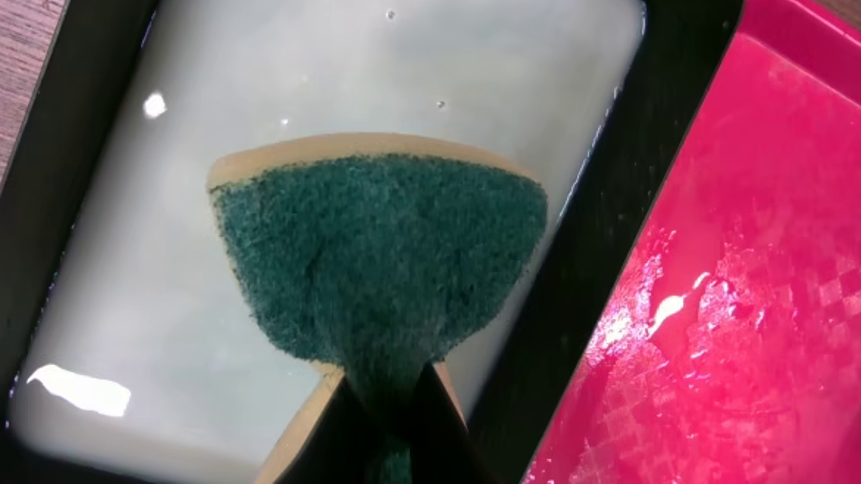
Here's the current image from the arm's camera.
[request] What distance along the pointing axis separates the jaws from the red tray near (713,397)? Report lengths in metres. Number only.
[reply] 0.099
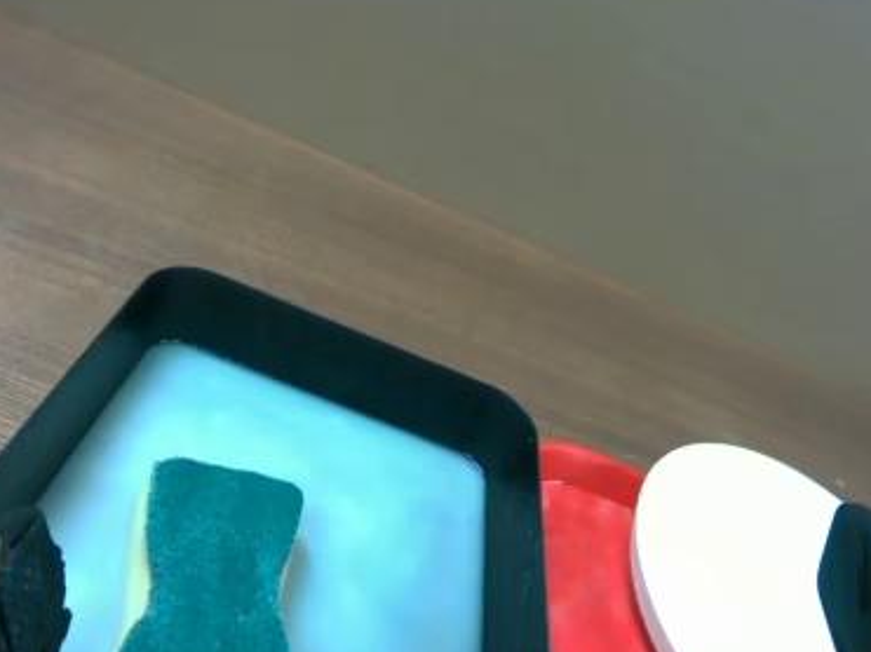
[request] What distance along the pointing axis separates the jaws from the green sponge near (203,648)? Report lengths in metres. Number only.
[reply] 0.080
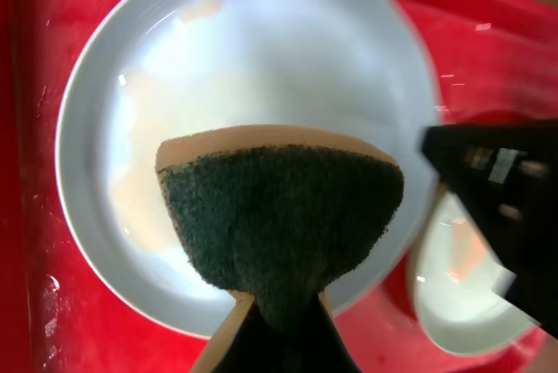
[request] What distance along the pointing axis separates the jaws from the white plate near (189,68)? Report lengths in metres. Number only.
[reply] 0.090
